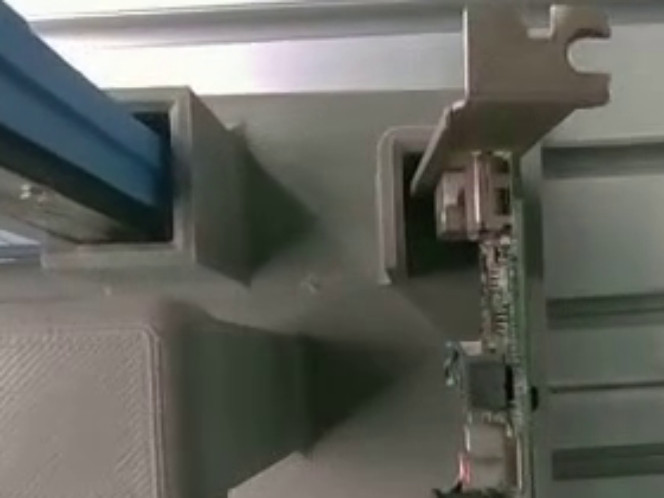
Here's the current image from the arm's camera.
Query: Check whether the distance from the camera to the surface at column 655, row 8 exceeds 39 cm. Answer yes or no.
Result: no
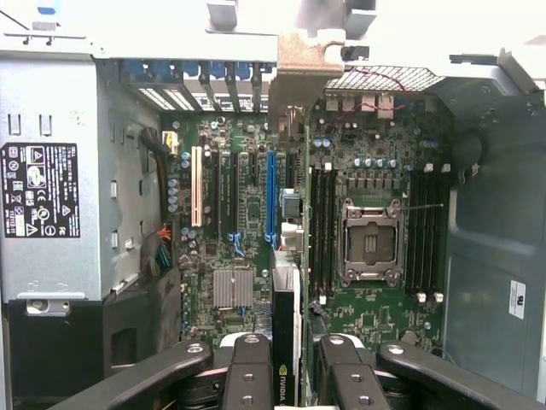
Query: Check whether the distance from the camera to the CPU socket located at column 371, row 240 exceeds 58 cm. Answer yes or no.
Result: no
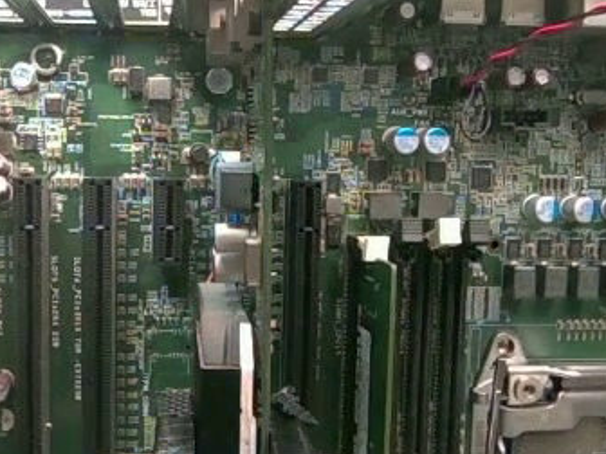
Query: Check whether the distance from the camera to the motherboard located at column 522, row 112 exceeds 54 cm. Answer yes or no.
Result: no
